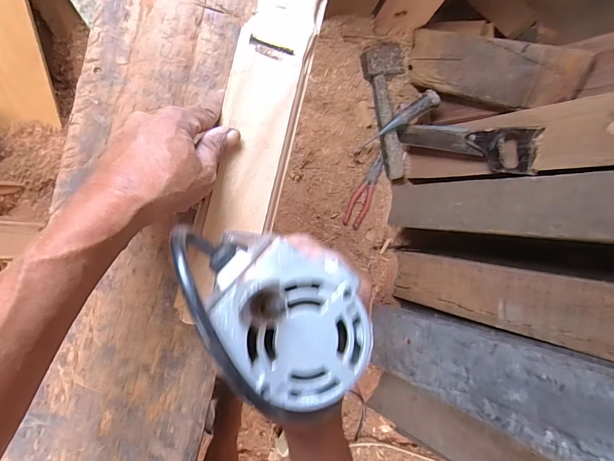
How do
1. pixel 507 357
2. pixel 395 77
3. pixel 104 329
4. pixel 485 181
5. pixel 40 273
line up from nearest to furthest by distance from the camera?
1. pixel 40 273
2. pixel 104 329
3. pixel 507 357
4. pixel 485 181
5. pixel 395 77

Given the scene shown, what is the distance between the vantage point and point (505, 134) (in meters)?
0.783

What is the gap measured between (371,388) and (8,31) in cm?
104.8

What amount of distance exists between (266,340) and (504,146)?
2.499ft

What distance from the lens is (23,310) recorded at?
20.5 cm

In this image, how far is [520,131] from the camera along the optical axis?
2.493ft

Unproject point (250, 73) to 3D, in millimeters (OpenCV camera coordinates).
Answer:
(-51, -141, 341)

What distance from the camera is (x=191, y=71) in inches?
14.31

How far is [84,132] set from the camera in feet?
1.142

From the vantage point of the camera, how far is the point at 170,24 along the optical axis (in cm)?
35.9

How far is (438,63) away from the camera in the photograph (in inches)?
37.04

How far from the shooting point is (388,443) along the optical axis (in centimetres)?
104.0

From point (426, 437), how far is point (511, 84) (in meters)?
0.787

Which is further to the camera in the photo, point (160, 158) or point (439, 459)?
point (439, 459)

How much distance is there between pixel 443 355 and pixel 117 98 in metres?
0.738

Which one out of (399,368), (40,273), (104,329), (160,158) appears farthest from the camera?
(399,368)

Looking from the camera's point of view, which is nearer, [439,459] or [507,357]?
[507,357]

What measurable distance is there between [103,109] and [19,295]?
8.33 inches

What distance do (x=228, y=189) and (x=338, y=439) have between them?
224 mm

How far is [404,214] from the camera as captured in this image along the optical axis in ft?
3.156

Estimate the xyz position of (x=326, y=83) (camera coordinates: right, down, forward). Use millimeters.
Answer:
(47, -367, 960)

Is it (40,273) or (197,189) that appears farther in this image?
(197,189)

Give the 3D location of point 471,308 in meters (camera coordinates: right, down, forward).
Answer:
(0.342, 0.163, 0.827)
